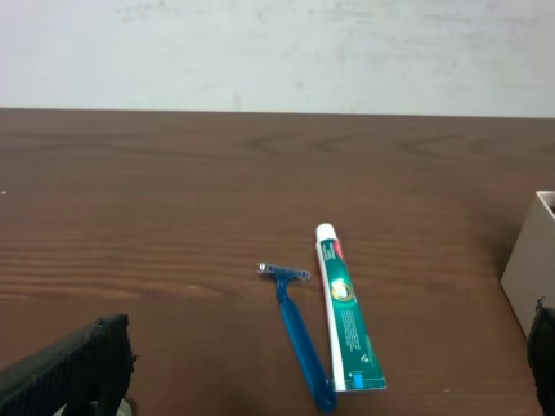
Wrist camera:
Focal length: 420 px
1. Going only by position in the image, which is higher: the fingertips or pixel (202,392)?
the fingertips
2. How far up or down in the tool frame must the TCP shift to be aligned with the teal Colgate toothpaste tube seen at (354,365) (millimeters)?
down: 147
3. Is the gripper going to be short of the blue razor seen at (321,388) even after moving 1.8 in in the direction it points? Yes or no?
yes
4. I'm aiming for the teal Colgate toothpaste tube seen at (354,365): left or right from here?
right
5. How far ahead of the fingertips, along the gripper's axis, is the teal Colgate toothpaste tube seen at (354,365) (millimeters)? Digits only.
116
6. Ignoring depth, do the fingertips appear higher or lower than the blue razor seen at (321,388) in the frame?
higher
